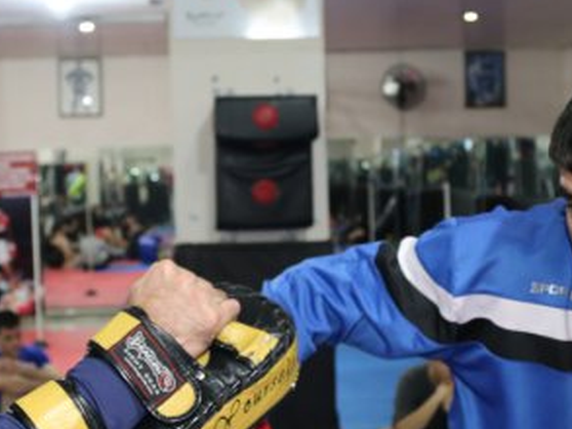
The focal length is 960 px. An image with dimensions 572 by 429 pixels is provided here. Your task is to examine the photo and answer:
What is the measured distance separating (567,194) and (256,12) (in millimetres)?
3413

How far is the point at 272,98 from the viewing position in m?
4.58

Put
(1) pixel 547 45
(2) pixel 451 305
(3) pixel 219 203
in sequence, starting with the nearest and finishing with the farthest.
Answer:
1. (2) pixel 451 305
2. (3) pixel 219 203
3. (1) pixel 547 45

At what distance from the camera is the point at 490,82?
14645mm

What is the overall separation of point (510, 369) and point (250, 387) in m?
0.59

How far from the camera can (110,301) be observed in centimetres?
1102

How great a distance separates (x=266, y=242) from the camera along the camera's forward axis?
179 inches

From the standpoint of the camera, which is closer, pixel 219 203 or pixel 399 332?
pixel 399 332

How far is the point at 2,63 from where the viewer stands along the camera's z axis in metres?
13.6

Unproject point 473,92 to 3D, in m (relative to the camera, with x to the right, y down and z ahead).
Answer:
(2.77, -1.79, 14.57)

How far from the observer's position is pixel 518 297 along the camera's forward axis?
5.66 feet

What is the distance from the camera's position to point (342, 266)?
182 centimetres

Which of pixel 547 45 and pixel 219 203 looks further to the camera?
pixel 547 45

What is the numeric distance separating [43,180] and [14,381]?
754cm

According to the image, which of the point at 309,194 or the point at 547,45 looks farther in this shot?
the point at 547,45

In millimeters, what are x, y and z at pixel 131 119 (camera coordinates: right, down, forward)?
(-2197, -1335, 13725)

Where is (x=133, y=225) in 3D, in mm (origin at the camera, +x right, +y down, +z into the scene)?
(-2240, 162, 14071)

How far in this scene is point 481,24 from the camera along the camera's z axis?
1246 centimetres

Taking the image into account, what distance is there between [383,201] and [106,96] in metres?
4.21

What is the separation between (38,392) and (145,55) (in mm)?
12923

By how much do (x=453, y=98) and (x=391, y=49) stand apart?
120 cm

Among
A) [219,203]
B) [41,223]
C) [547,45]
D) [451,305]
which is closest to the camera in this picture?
[451,305]

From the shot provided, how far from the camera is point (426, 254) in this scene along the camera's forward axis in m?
1.79
